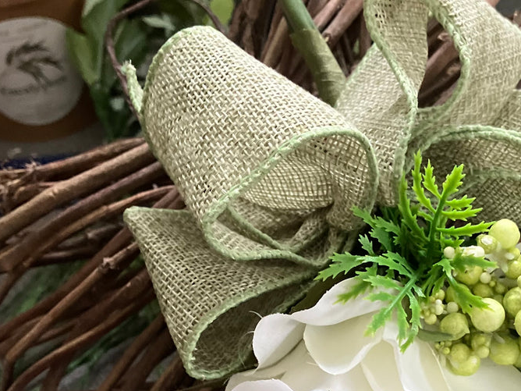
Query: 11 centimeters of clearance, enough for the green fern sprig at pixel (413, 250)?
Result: yes
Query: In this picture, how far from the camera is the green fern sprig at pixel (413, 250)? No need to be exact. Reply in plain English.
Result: The distance from the camera to the green fern sprig at pixel (413, 250) is 34 centimeters.
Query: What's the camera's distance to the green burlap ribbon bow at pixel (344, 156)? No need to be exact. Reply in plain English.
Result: From the lens, the green burlap ribbon bow at pixel (344, 156) is about 35 centimeters away.
